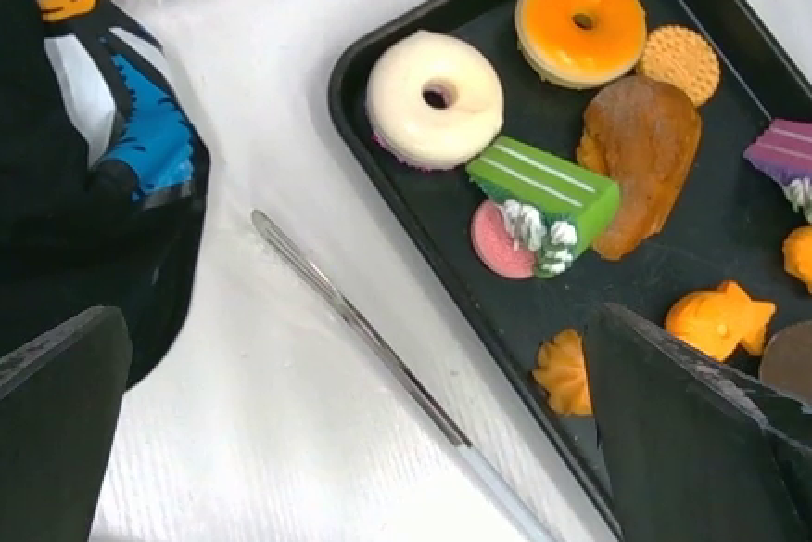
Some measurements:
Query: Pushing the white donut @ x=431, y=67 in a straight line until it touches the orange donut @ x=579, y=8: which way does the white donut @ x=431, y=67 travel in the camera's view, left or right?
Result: right
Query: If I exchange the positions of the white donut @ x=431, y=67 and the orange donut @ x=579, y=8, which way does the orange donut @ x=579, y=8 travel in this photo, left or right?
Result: left
